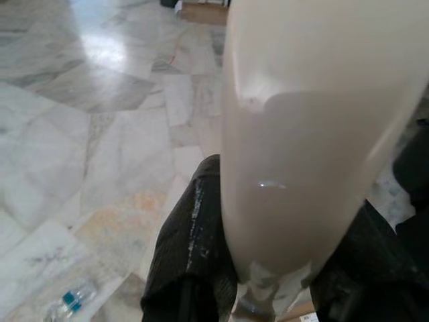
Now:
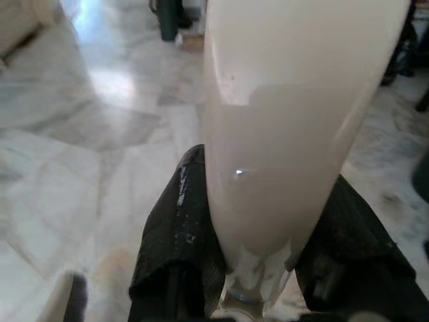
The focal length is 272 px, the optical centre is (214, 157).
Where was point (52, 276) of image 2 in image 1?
[35, 230]
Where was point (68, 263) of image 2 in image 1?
[52, 219]
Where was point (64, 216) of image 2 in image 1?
[49, 173]
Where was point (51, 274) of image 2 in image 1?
[34, 229]
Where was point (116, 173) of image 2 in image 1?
[105, 135]
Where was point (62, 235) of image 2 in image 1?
[47, 191]
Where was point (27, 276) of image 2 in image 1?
[10, 229]
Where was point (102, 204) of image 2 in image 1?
[89, 165]
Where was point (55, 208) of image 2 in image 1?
[41, 165]
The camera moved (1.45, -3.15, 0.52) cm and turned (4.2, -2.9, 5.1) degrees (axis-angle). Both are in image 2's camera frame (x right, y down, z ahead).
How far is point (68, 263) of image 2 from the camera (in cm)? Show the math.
Match in image 1: (52, 219)
Lens distortion: small
With the camera's turn undone = (52, 219) rotated by (-4.2, 2.9, -5.1) degrees = (74, 252)
Disparity in y = 252 - 263 = -11 px
Pixels from centre = 252 - 157 = 95 px
Depth = (focal length · move down - pixels from centre · move ahead) / disparity = (272 · (-3.15) - 95 · 0.52) / (-11) = (-856.8 - 49.4) / (-11) = -906.2 / (-11) = 82.4 cm
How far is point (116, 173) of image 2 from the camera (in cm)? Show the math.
Match in image 1: (105, 135)
Lens distortion: small
With the camera's turn undone = (105, 135) rotated by (-4.2, 2.9, -5.1) degrees = (120, 164)
Disparity in y = 164 - 173 = -9 px, too small to triangulate
Depth by eye ≈ 101.3 cm
